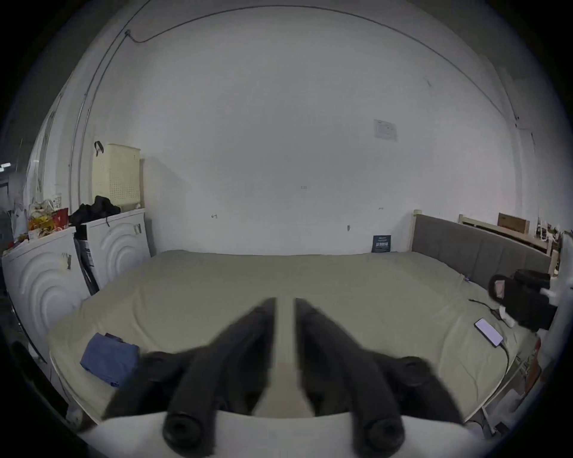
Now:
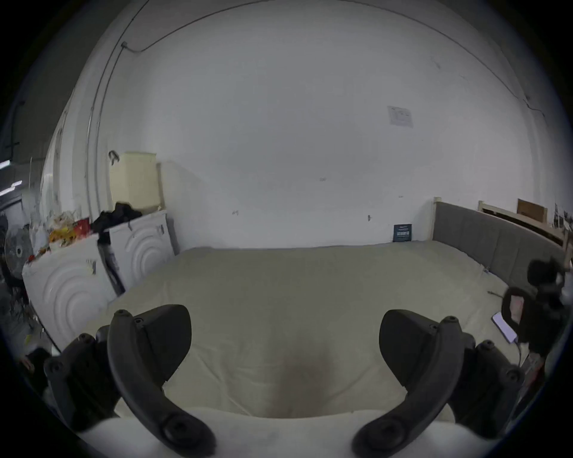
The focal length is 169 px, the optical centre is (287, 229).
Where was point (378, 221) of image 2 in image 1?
[358, 232]
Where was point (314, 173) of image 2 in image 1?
[296, 181]
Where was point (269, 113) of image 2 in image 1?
[256, 118]
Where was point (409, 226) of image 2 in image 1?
[388, 237]
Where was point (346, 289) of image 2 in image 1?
[324, 297]
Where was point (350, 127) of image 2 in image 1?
[335, 137]
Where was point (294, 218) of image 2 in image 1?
[273, 225]
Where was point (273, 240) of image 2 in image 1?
[251, 246]
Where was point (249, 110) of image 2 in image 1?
[237, 114]
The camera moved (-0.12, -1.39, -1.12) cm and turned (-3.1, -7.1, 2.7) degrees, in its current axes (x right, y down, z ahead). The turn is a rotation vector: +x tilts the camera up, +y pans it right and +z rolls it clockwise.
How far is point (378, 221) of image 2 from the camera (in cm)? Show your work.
In image 1: (358, 232)
Lens distortion: too large to triangulate
Depth ≈ 112.7 cm
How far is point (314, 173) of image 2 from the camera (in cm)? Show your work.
In image 1: (296, 181)
Lens distortion: small
Without the rotation = (296, 181) rotated by (3.1, 7.1, -2.7) degrees = (315, 169)
Disparity in y = 169 - 173 = -4 px, too small to triangulate
Depth ≈ 109.4 cm
